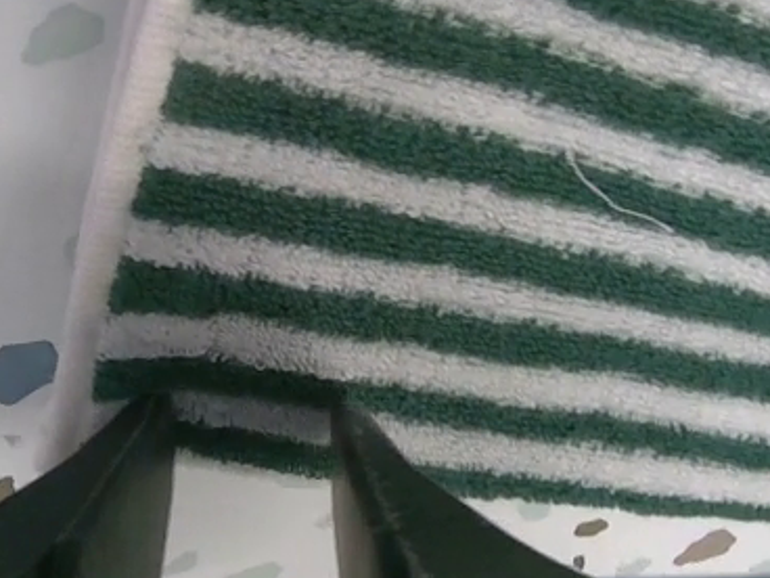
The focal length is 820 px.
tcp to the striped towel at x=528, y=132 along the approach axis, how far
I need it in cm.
3.7cm from the fingertips.

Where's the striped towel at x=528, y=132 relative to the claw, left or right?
It's right for the striped towel at x=528, y=132.

